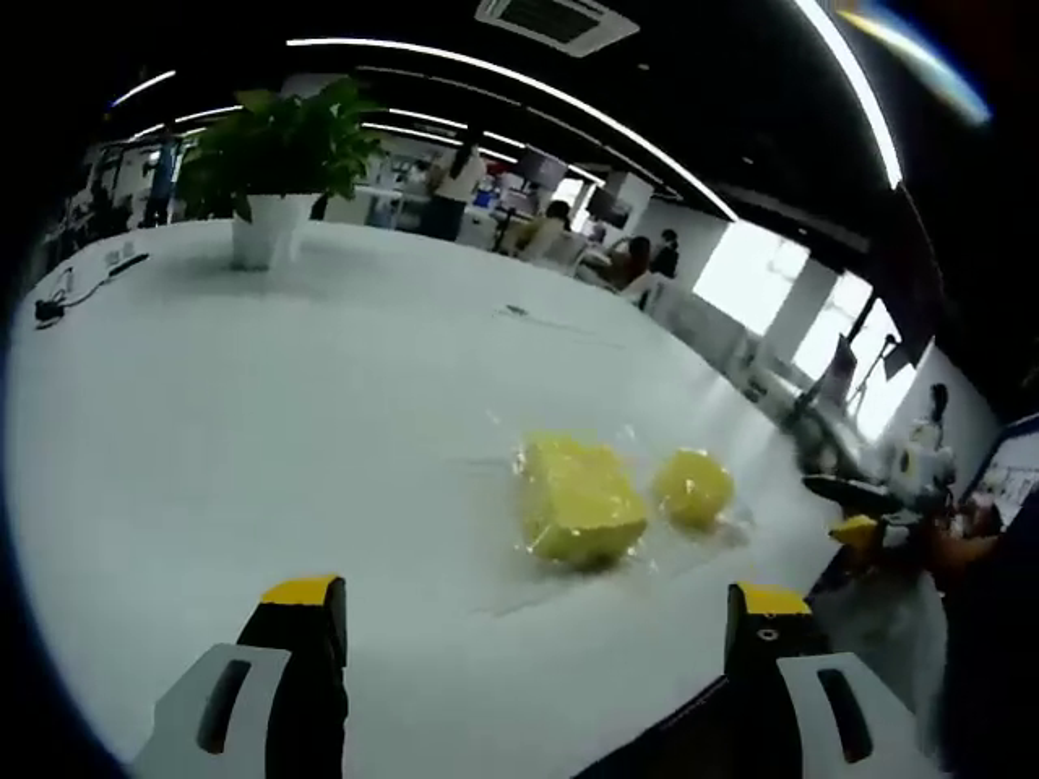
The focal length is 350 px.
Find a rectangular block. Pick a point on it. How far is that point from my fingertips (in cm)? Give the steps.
Where the fingertips would meet: at (530, 556), depth ~ 12.4 cm
Rectangular block: at (582, 500), depth ~ 20.8 cm
Ahead = object depth - fingertip depth = 20.8 - 12.4 = 8.4 cm
Right of the fingertips ~ 3.0 cm
Down from the fingertips ~ -0.3 cm
Distance = sqrt(ahead**2 + right**2 + down**2) = sqrt(8.4**2 + 3.0**2 + (-0.3)**2) = 8.9 cm
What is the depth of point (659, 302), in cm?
124.4
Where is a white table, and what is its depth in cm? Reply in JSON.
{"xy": [244, 438], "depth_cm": 17.3}
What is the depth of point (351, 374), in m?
0.28
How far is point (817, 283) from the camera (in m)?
3.37
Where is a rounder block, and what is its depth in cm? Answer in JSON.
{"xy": [695, 484], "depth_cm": 28.1}
